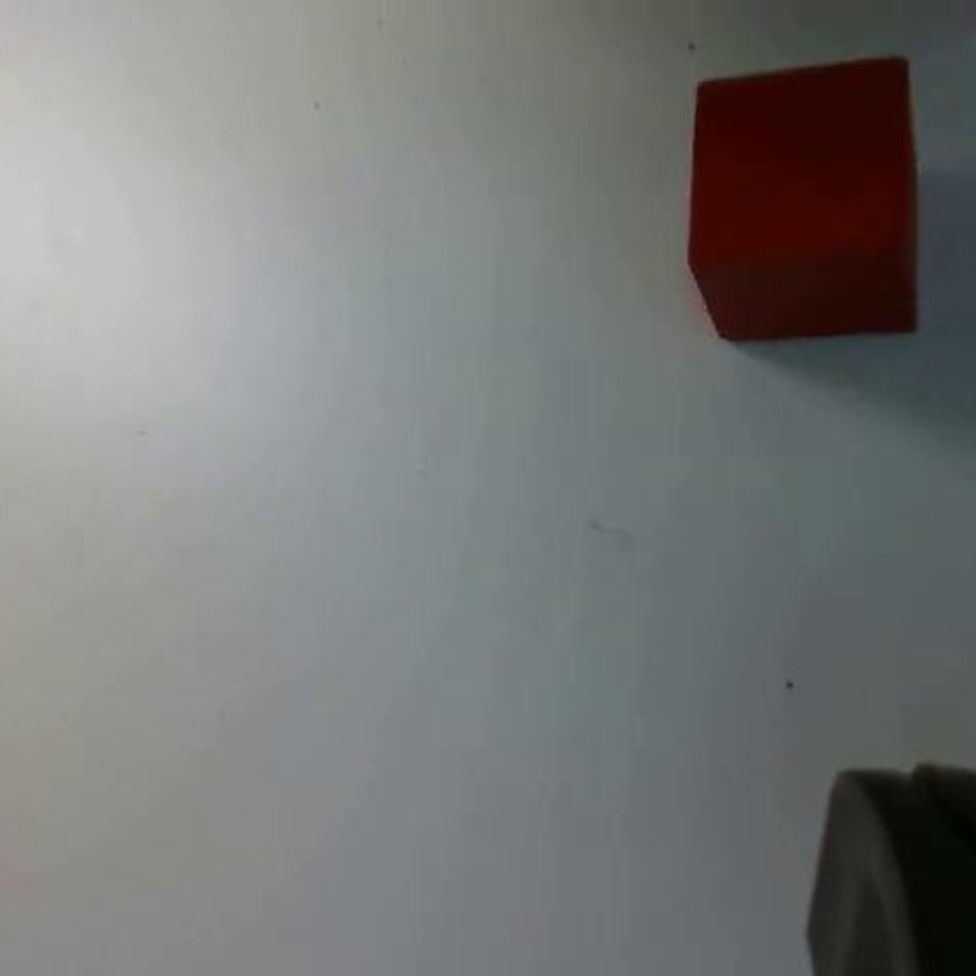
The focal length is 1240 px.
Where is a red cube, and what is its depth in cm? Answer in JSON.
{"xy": [804, 151], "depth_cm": 28.9}
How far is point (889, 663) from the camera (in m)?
0.298
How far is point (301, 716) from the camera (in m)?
0.353
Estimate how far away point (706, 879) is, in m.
0.299
